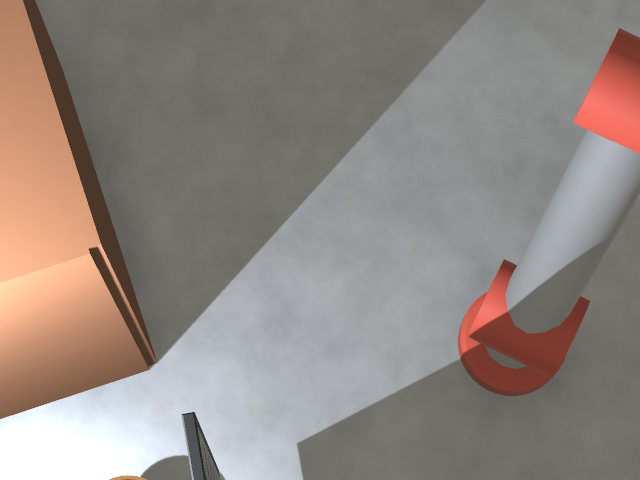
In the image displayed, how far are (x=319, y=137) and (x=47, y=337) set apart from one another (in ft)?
1.348

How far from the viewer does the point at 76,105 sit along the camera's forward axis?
1716 mm

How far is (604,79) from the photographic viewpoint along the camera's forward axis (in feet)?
4.125

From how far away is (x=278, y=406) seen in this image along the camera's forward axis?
1.661 m

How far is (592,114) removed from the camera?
1269 millimetres

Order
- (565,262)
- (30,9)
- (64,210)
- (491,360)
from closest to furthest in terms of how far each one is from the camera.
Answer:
1. (64,210)
2. (30,9)
3. (565,262)
4. (491,360)

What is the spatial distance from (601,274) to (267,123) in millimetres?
323

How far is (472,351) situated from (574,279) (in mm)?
216

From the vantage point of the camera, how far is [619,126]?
126.7cm

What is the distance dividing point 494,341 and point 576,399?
0.170m

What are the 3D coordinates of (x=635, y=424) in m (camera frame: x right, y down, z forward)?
(0.272, 0.159, 1.661)

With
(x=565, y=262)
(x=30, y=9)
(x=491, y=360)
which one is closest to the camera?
(x=30, y=9)

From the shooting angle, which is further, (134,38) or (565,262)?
(134,38)

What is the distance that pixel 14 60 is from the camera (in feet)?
3.978

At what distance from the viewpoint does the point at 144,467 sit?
1649 millimetres

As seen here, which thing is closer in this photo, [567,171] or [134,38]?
[567,171]

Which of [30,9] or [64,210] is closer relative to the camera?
[64,210]

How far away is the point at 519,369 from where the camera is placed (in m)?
1.635

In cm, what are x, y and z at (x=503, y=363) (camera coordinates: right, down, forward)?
(15.4, 10.4, 162.2)

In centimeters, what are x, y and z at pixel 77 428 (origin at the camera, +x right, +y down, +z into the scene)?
(-20.8, 16.2, 165.5)

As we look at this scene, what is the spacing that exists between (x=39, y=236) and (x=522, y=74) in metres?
0.660

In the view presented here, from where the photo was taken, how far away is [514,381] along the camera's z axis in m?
1.633

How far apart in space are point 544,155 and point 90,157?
0.400 m
